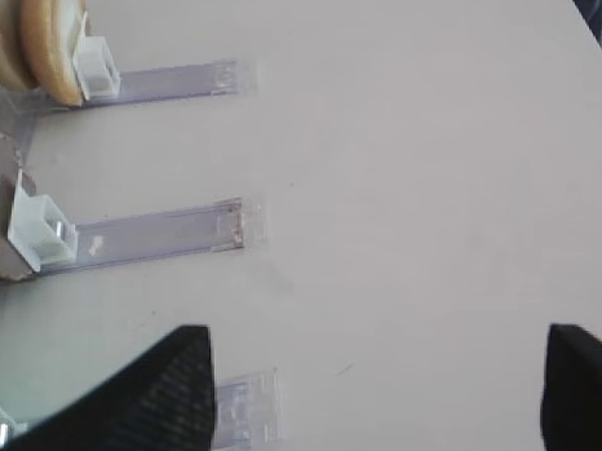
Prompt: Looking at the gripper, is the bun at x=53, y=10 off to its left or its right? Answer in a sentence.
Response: In the photo, the bun at x=53, y=10 is found to the left of the gripper.

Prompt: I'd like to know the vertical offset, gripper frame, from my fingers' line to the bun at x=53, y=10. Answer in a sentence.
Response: The TCP, moving up or down in the tool frame to center on the bun at x=53, y=10, needs to go 52 millimetres up.

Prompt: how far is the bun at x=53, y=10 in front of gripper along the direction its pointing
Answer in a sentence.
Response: To be level with the bun at x=53, y=10, the gripper must still advance 334 millimetres.

